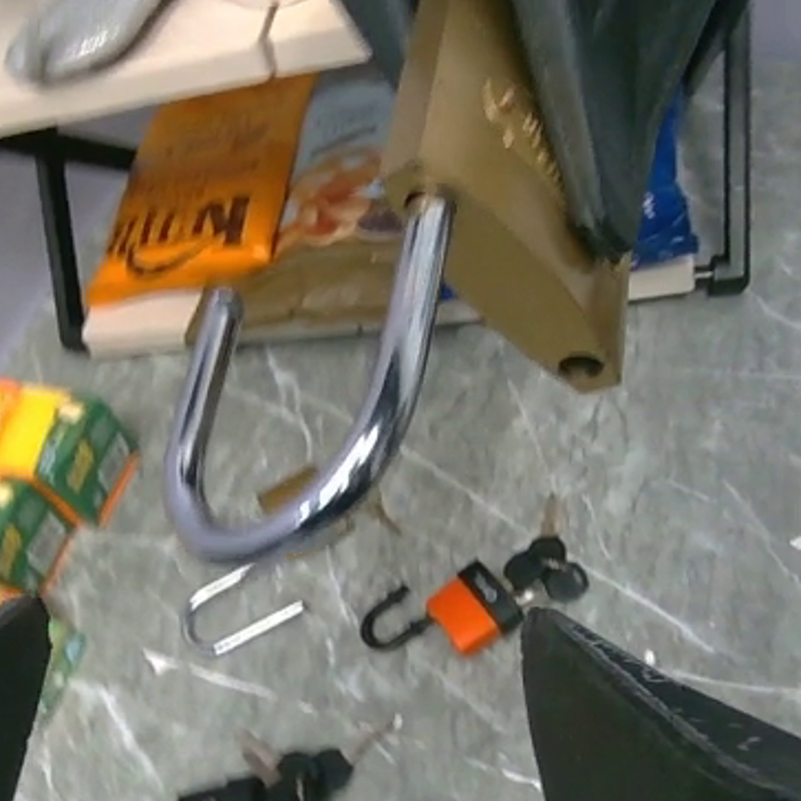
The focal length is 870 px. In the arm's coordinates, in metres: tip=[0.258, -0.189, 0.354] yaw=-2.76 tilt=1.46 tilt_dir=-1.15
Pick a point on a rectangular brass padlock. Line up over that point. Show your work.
Rectangular brass padlock: at (468, 144)
Spot straight below the gripper: (282, 626)
Offset right in the picture: about 0.043 m
Offset up in the picture: about 0.059 m
Picture right, in the arm's axes = (cos(yaw), sin(yaw)) = (cos(-2.76), sin(-2.76)) = (-0.928, -0.372)
Picture up, in the arm's axes = (-sin(yaw), cos(yaw)) = (0.372, -0.928)
Move = offset right * picture right + offset up * picture up = 0.043 * (-0.928, -0.372) + 0.059 * (0.372, -0.928) = (-0.018, -0.071) m
New position = tip + move = (0.258, -0.189) + (-0.018, -0.071) = (0.240, -0.260) m
Distance to move = sqrt((-0.018)^2 + (-0.071)^2) = 0.073 m
Lined up before moving (within 0.02 m)? 0.073 >= 0.02, so no
